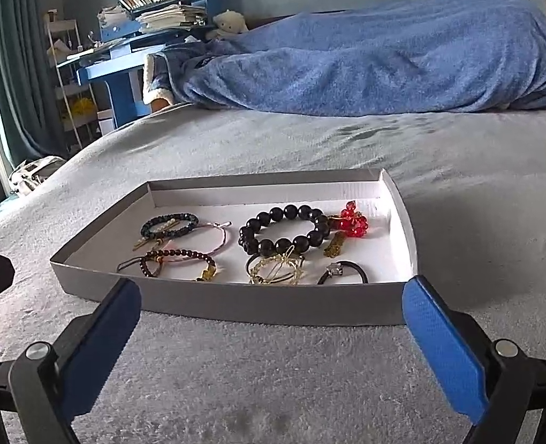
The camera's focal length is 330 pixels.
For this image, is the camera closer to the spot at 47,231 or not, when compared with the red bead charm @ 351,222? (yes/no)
No.
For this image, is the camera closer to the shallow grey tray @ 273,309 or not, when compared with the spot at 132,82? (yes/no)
Yes.
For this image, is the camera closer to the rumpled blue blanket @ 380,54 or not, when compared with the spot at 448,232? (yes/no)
No.
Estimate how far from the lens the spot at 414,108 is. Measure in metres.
0.779 m from the camera.
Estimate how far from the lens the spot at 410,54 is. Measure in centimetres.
Estimated at 80.6 cm.
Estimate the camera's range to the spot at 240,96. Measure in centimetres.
About 95.6 cm from the camera.
